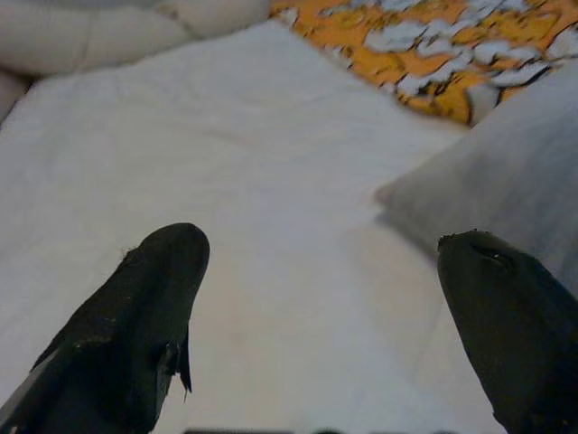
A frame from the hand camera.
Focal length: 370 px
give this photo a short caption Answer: open gripper above a pale bed-like surface
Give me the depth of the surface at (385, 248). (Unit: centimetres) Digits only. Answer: 38.0
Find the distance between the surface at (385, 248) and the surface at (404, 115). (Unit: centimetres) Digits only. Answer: 27.7
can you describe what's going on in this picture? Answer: two dark gripper fingers reach in from the bottom over a pale, sheet-like surface. a grey pillow sits on the right, with a patterned orange and white fabric at the top right and a puffy beige padded edge at the top left. the background is a bit blurry and nothing is held between the fingers.
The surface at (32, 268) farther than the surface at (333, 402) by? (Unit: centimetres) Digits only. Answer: 15.6
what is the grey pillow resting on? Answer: a pale sheet-like surface
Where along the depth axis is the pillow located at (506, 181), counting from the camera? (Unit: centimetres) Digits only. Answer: 26.2
